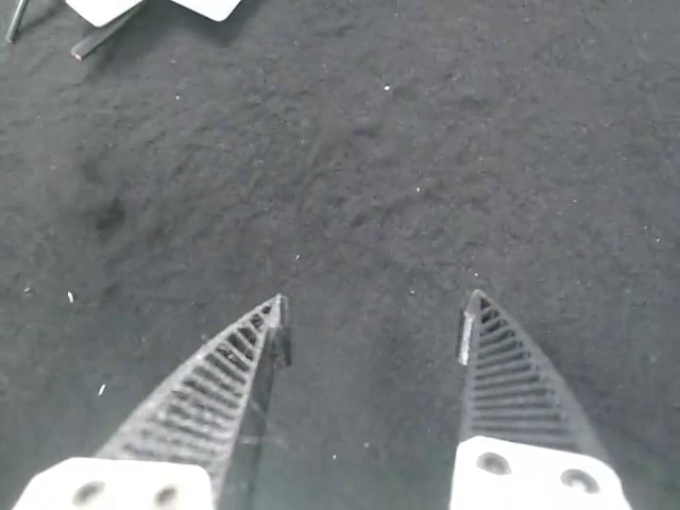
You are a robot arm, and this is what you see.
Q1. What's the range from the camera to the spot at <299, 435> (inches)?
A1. about 6.1 in

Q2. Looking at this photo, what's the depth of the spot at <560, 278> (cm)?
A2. about 17.1 cm

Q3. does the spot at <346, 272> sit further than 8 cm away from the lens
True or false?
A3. true

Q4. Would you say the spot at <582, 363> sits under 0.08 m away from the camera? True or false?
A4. false

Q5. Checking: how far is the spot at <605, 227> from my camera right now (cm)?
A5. about 17.7 cm

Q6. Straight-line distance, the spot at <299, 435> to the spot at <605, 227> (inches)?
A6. about 5.2 in

